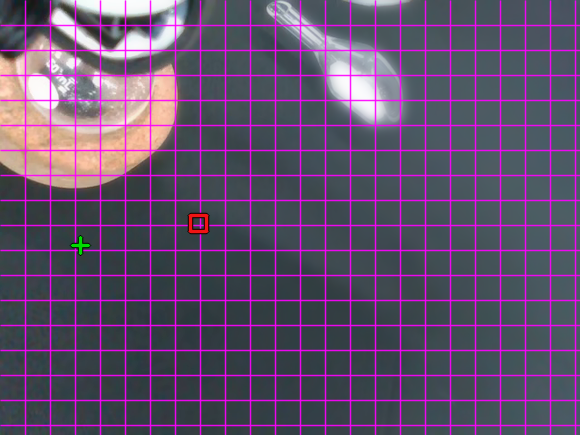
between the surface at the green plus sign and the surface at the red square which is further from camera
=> The surface at the red square
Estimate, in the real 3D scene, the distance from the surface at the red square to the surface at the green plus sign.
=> 0.06 metres
